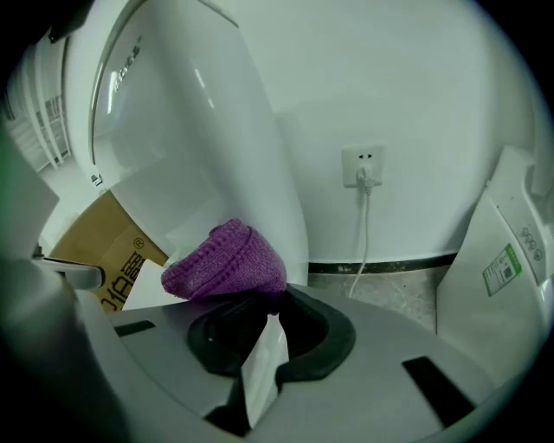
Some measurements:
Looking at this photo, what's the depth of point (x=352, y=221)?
It's 31.3 centimeters away.

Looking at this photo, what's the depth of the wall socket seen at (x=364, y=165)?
It's 22.2 centimeters away.

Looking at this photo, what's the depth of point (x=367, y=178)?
It's 21.3 centimeters away.

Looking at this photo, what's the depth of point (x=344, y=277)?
It's 45.1 centimeters away.

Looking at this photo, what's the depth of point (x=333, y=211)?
It's 30.9 centimeters away.

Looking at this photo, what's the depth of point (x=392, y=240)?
It's 32.2 centimeters away.

